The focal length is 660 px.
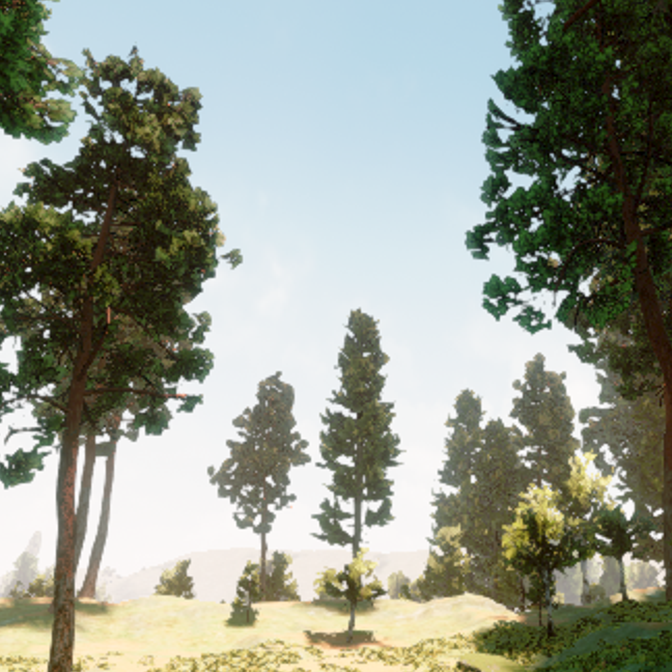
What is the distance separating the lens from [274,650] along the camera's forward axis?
33179 millimetres

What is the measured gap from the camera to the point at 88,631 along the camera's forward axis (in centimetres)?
4109

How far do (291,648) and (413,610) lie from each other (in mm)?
15070

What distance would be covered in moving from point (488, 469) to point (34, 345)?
5457cm

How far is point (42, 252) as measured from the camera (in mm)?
21965

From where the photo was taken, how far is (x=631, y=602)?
3212 centimetres

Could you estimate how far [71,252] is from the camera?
2017 cm

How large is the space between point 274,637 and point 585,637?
1829 cm

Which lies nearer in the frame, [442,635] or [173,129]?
[173,129]

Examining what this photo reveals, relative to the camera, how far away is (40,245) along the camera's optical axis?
862 inches

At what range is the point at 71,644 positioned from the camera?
19.1 m

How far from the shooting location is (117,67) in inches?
1038

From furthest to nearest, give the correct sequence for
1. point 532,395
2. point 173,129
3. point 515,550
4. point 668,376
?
point 532,395 → point 515,550 → point 173,129 → point 668,376

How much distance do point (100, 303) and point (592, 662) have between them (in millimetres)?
20144

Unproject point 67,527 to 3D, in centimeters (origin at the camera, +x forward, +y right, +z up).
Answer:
(2001, -716, -542)

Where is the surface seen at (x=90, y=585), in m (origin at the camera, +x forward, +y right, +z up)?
(53.74, -17.77, -19.06)

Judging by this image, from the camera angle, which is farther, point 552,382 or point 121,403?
point 552,382

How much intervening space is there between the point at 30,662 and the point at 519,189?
31.1 meters

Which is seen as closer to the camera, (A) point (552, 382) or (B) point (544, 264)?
(B) point (544, 264)

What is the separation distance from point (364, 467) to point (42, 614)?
23.7 meters

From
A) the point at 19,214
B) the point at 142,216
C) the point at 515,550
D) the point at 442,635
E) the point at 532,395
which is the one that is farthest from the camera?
the point at 532,395

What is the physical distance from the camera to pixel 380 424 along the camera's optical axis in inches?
2154

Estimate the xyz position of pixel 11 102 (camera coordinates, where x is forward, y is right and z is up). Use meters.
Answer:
(14.56, -6.02, 4.45)
